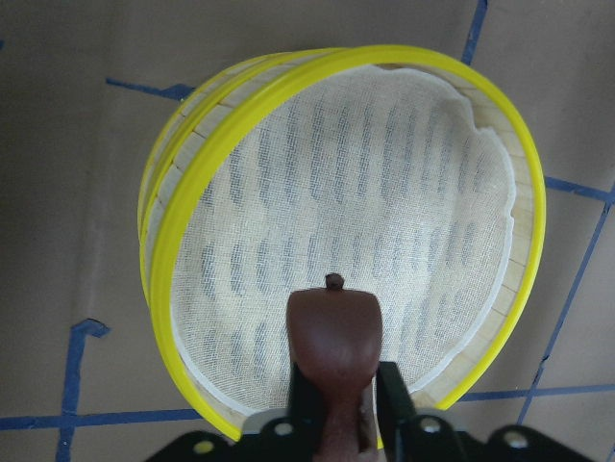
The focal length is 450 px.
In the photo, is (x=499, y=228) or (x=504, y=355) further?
(x=504, y=355)

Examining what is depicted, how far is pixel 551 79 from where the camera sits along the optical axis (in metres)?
0.383

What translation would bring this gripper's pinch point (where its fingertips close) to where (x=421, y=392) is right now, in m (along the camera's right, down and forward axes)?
(0.060, 0.046, 0.131)

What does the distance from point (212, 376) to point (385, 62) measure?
0.590ft

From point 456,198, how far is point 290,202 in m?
0.108

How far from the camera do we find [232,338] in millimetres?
242

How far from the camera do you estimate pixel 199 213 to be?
0.700 ft

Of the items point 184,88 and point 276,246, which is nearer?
point 276,246

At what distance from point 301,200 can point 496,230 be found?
0.133 meters

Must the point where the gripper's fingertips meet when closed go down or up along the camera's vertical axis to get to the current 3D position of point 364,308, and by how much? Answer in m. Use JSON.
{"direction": "up", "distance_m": 0.034}

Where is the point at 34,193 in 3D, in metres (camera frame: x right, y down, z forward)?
(-0.164, -0.023, 0.264)

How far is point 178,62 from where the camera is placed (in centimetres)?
27.1

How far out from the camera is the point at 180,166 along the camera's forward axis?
19.6cm

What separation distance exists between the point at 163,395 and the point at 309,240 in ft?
0.612

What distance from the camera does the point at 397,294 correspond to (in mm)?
283

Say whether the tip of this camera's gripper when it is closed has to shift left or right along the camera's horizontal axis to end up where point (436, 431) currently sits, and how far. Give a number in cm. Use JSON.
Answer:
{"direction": "right", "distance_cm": 1.9}

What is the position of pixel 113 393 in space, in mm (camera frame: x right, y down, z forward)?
(-142, 116, 322)

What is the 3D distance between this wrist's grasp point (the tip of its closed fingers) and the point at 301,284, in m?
0.098

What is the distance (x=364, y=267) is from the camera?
0.877 feet

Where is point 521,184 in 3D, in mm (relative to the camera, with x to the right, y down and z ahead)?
(123, -28, 259)

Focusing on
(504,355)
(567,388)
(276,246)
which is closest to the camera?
(276,246)

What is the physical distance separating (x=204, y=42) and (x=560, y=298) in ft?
1.442

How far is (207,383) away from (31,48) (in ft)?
0.671

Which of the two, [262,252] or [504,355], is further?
[504,355]

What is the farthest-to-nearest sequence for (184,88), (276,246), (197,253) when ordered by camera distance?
(184,88) > (276,246) > (197,253)

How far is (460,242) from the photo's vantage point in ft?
0.944

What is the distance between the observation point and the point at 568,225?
45.1cm
